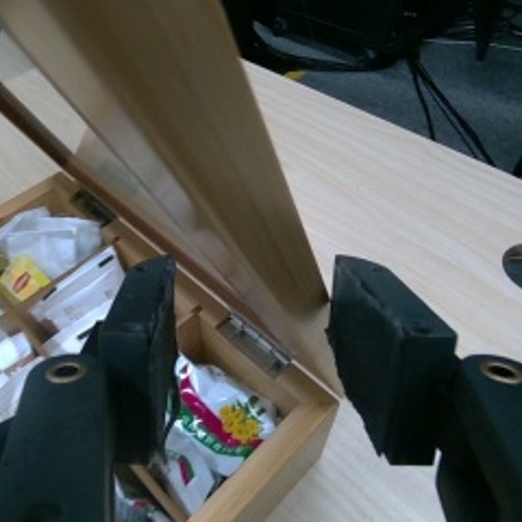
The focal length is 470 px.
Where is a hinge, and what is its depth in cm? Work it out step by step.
Location: (272, 359)
Opposite edges: (228, 319), (283, 369)
Size in the image = sqrt((283 - 228)^2 + (369 - 319)^2) = 74 px
Physical size ≈ 3.6 cm
Depth = focal length * physical size / size in the image = 470 * 3.6 / 74 = 22.9 cm
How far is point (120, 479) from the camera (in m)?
0.190
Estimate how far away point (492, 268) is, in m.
0.334
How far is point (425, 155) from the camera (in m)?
0.417
